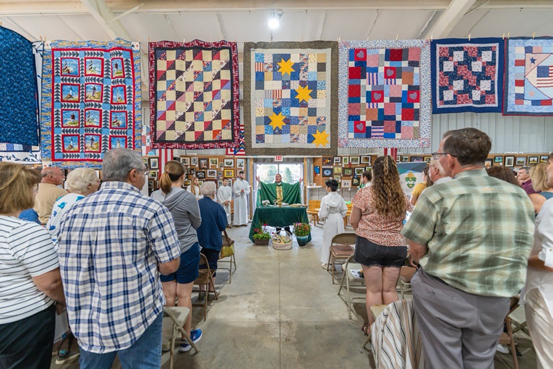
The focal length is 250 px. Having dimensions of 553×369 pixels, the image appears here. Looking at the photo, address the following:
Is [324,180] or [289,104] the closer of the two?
[289,104]

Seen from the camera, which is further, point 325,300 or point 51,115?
point 325,300

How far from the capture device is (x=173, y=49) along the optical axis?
2576 mm

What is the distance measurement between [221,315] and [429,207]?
2.65 meters

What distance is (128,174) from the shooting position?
1271 mm

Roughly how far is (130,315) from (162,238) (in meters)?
0.38

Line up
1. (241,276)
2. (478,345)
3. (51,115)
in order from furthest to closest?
1. (241,276)
2. (51,115)
3. (478,345)

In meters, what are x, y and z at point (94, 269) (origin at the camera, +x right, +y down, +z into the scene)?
(-0.85, 0.40, 1.15)

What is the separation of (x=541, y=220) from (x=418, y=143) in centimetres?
134

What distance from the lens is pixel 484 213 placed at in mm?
1126

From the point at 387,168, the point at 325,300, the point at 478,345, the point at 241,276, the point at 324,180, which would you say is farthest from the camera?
the point at 324,180

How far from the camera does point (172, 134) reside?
101 inches

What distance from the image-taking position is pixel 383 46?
8.21 ft

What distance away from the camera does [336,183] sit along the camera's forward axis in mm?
4703

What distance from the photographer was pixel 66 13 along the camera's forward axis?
2975 mm

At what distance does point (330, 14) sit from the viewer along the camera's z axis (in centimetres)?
359

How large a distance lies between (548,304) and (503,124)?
475 inches

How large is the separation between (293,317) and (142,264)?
7.17ft

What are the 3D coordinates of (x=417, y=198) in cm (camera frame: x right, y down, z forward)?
(214, 21, 375)

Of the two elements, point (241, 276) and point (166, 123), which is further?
point (241, 276)

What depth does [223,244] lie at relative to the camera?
160 inches

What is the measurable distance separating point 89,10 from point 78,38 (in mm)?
2312

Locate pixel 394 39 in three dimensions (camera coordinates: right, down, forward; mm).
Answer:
(2075, -2552, 4328)
